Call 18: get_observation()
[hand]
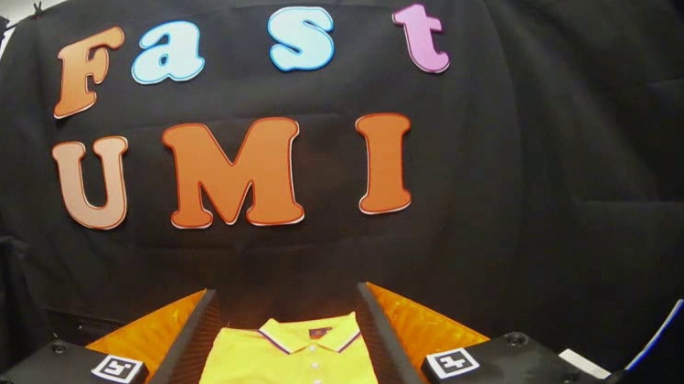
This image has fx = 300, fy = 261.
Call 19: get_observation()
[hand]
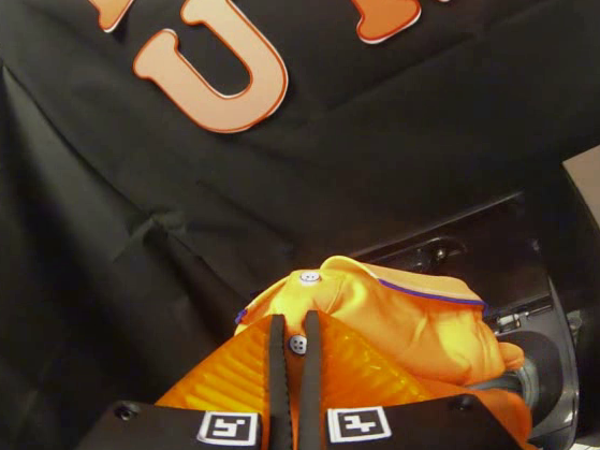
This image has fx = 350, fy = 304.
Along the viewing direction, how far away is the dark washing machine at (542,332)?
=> 0.343 meters
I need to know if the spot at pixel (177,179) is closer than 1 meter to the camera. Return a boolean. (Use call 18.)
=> true
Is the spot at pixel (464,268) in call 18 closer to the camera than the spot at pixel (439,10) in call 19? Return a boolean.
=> false
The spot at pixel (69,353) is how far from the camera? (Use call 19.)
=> 0.669 meters
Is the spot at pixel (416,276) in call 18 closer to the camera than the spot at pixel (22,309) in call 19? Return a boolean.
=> false
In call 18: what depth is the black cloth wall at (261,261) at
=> 0.782 meters
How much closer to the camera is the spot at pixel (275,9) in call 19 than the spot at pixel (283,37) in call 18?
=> 0.263 meters
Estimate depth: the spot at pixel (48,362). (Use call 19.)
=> 0.622 meters
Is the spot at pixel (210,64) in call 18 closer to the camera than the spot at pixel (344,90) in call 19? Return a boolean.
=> false
